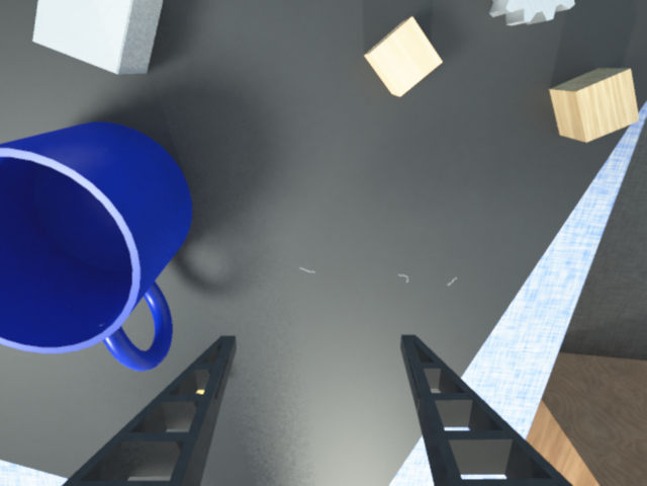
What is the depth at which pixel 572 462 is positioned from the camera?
97.9 centimetres

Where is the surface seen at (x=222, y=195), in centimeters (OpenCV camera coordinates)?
(-5.8, -2.7, 25.8)

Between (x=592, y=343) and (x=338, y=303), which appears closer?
(x=338, y=303)

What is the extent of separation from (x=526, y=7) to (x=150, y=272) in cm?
21.0

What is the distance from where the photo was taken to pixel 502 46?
9.07 inches

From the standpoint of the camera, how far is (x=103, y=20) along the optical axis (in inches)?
7.48

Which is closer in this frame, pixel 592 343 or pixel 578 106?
pixel 578 106

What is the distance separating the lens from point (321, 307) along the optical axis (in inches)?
11.26

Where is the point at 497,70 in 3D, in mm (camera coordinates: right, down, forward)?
(92, -91, 235)

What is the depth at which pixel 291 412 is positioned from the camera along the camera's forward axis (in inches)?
12.49

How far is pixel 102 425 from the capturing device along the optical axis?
31.9cm

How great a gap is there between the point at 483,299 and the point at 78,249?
0.252 m

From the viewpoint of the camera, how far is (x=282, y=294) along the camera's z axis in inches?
11.10

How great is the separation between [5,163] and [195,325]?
138 mm

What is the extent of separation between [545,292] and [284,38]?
221mm

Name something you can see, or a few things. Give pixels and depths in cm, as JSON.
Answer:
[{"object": "block", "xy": [403, 57], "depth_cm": 20.9}, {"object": "mug", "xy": [83, 243], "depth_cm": 26.3}]

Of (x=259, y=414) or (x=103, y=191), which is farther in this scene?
(x=259, y=414)

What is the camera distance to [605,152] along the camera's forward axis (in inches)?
9.90
